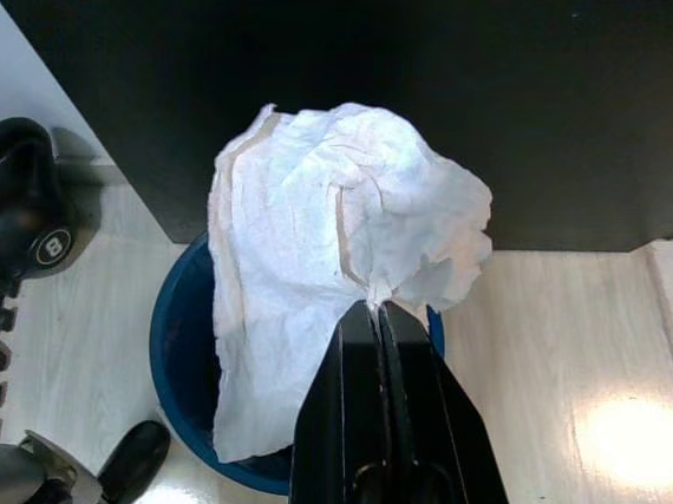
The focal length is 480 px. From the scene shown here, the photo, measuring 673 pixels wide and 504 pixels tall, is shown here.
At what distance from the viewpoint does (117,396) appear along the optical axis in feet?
2.318

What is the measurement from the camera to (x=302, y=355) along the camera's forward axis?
0.131 meters

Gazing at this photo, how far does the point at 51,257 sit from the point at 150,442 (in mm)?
308

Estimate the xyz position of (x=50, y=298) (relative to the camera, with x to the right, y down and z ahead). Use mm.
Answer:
(-445, 71, 744)

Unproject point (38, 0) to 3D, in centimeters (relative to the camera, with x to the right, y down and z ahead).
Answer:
(-19.8, -16.7, 32.0)

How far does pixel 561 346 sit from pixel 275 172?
74.5cm

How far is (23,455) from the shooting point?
14.61 inches

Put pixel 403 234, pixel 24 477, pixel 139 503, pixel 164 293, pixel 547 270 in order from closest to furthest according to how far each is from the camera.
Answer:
1. pixel 403 234
2. pixel 24 477
3. pixel 164 293
4. pixel 139 503
5. pixel 547 270

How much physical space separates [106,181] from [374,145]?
768 millimetres

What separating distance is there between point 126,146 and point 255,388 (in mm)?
432

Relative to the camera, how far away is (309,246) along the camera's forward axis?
0.432 feet

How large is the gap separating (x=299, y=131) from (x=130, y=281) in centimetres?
69.0

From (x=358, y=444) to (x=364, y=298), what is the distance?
0.180 ft

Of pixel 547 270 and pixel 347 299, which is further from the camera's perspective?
pixel 547 270

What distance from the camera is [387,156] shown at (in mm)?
133

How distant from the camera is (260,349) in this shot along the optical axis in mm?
141

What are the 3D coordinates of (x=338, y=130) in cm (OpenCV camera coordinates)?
(0.0, -3.5, 13.9)

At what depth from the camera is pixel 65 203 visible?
71.0 cm

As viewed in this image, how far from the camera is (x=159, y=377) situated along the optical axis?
1.481 ft

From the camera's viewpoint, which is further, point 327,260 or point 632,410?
point 632,410

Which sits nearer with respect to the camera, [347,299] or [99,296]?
[347,299]

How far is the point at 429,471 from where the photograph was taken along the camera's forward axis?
0.065 meters

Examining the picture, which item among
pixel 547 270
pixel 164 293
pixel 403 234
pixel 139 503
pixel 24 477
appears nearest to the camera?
pixel 403 234
